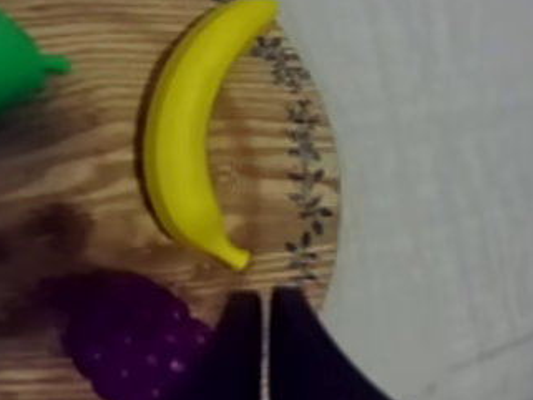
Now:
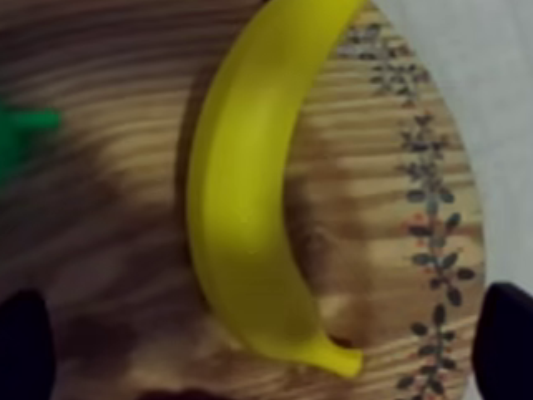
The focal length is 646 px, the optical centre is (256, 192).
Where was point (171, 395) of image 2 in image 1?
[112, 272]
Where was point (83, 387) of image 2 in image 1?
[52, 257]
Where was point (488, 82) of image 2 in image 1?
[354, 90]
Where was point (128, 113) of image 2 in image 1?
[112, 73]
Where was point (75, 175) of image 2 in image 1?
[71, 107]
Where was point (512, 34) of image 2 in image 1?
[374, 60]
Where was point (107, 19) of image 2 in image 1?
[108, 10]
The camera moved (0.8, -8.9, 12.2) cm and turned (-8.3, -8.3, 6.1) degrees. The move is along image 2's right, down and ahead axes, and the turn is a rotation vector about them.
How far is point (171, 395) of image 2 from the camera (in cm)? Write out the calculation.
Match in image 1: (112, 272)
Lens distortion: too large to triangulate
Estimated depth ≈ 26.4 cm
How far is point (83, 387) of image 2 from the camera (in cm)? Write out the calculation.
Match in image 1: (52, 257)
Lens distortion: too large to triangulate
Estimated depth ≈ 26.0 cm
